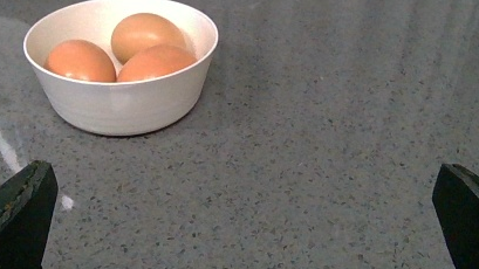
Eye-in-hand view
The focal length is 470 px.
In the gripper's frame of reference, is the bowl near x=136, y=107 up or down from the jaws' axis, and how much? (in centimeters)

7.6 centimeters down

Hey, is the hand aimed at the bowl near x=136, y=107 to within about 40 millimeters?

no

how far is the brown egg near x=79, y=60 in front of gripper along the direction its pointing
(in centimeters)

16.3 centimeters

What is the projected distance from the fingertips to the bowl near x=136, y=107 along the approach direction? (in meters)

0.136 meters

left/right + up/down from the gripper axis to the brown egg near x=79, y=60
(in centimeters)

7.9 centimeters left and 6.1 centimeters down

